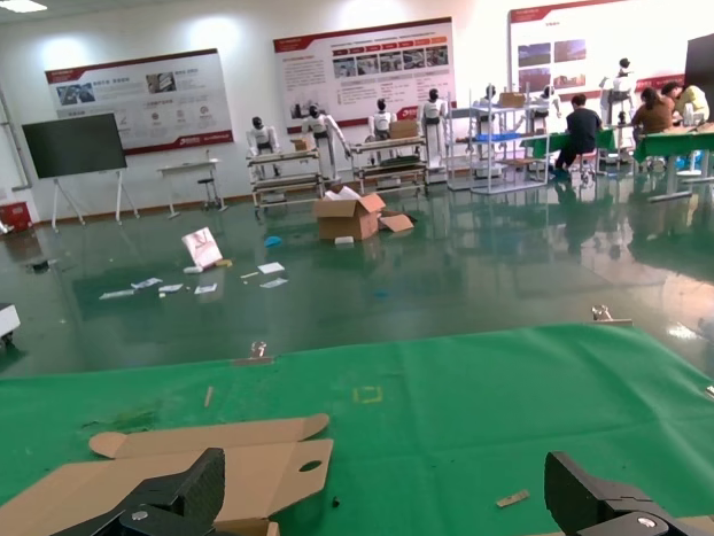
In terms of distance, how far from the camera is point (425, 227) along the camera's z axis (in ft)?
16.291

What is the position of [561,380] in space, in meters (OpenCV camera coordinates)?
(0.277, 0.152, 0.603)

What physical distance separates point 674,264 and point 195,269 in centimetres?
401.6

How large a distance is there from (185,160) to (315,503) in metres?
7.443

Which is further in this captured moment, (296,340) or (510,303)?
(510,303)

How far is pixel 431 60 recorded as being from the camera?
680.9cm

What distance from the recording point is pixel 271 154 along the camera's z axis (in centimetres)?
682.1

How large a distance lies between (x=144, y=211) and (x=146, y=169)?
2.246 feet

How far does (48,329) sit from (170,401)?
3.199 m

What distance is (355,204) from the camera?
422.0 cm

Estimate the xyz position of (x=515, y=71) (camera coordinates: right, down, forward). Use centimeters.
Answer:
(237.5, -293.2, 667.4)

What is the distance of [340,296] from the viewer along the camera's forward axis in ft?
10.933

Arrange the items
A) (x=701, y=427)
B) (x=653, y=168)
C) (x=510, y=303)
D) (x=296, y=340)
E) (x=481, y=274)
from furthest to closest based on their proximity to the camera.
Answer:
(x=653, y=168) → (x=481, y=274) → (x=510, y=303) → (x=296, y=340) → (x=701, y=427)

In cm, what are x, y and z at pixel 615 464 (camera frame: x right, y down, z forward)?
(26.4, 20.0, 45.2)

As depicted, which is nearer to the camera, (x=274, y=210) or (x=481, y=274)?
(x=481, y=274)

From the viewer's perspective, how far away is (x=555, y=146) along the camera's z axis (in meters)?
6.198

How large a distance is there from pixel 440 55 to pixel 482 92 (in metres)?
0.866

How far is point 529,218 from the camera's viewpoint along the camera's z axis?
16.057 feet

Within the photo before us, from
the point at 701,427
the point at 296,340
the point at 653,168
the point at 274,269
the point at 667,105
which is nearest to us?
the point at 701,427

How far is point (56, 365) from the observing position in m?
2.661

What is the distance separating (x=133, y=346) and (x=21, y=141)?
578.4cm

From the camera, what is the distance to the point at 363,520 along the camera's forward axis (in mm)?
424

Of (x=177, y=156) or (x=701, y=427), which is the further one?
(x=177, y=156)
